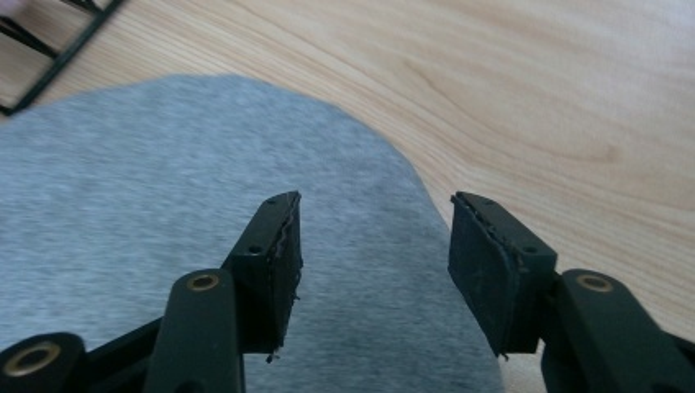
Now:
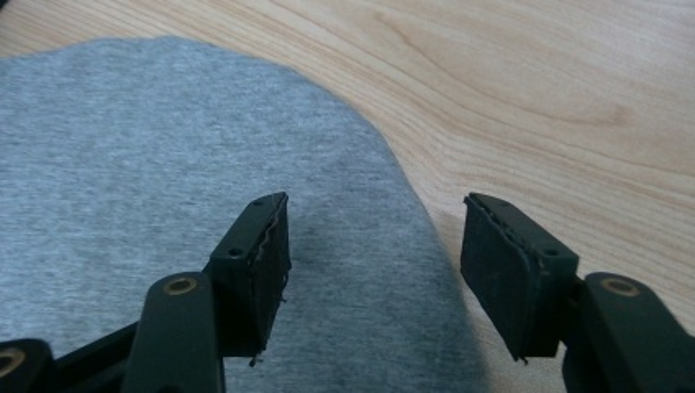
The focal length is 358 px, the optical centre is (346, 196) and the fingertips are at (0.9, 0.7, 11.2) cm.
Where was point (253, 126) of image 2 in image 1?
[302, 153]
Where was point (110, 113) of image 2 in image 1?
[180, 138]
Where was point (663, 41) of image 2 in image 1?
[647, 92]
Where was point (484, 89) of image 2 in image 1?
[497, 128]
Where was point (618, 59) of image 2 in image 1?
[610, 106]
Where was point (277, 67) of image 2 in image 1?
[325, 105]
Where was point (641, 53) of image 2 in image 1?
[629, 102]
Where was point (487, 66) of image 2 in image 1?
[500, 108]
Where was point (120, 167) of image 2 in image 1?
[189, 184]
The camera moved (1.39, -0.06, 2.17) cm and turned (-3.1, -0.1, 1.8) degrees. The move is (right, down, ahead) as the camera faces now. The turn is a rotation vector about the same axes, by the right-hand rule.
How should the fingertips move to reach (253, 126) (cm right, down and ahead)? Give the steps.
In image 1: (302, 153)
Lens distortion: small
With the camera's turn undone = (302, 153) rotated by (3.1, 0.1, -1.8) degrees = (301, 135)
Shift in x = 301 - 253 = 48 px
Pixels from centre = 301 - 346 = -45 px
Depth = (focal length * move right - pixels from centre * move ahead) / shift = (358 * 1.39 - (-45) * 2.17) / 48 = (497.62 - (-97.65)) / 48 = 595.27 / 48 = 12.4 cm
Right of the camera = (x - centre x) * depth / focal length = (253 - 346) * 12.4 / 358 = -3.2 cm
Down from the camera = (y - centre y) * depth / focal length = (126 - 196) * 12.4 / 358 = -2.4 cm
Offset = (right, down, depth) - fingertips = (-3.2, -2.4, 12.4) - (0.9, 0.7, 11.2) = (-4.1, -3.1, 1.2) cm
Is that point where the fingertips would close? no
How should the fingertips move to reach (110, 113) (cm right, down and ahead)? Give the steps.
In image 1: (180, 138)
Lens distortion: small
With the camera's turn undone = (180, 138) rotated by (3.1, 0.1, -1.8) degrees = (177, 123)
Shift in x = 177 - 110 = 67 px
Pixels from centre = 177 - 346 = -169 px
Depth = (focal length * move right - pixels from centre * move ahead) / shift = (358 * 1.39 - (-169) * 2.17) / 67 = (497.62 - (-366.73)) / 67 = 864.35 / 67 = 12.9 cm
Right of the camera = (x - centre x) * depth / focal length = (110 - 346) * 12.9 / 358 = -8.5 cm
Down from the camera = (y - centre y) * depth / focal length = (113 - 196) * 12.9 / 358 = -3.0 cm
Offset = (right, down, depth) - fingertips = (-8.5, -3.0, 12.9) - (0.9, 0.7, 11.2) = (-9.4, -3.7, 1.7) cm
Is that point where the fingertips would close? no
